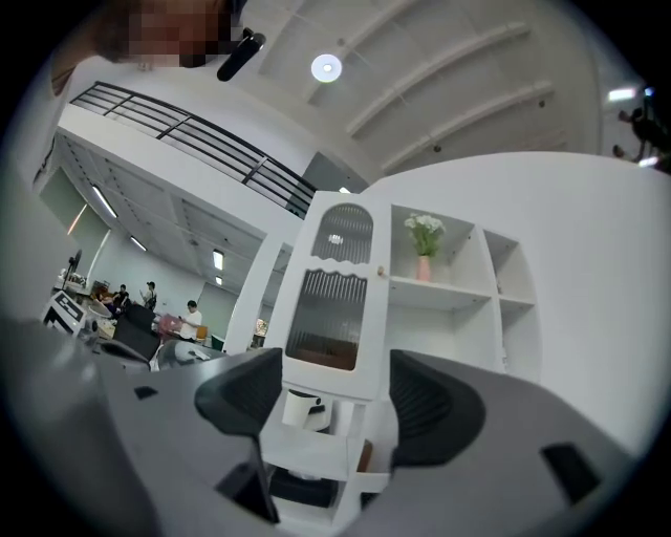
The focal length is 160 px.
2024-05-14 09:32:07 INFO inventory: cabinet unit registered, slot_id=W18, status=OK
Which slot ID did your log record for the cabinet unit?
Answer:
W18
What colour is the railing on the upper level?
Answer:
The railing is black.
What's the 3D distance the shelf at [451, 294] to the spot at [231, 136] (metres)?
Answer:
3.13 metres.
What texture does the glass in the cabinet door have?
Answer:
The glass has a ribbed texture with vertical lines.
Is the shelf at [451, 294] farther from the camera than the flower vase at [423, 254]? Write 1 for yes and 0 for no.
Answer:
0
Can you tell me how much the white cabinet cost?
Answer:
No, I can't tell its price from what I see.
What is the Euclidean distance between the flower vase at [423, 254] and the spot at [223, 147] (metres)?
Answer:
2.85 metres.
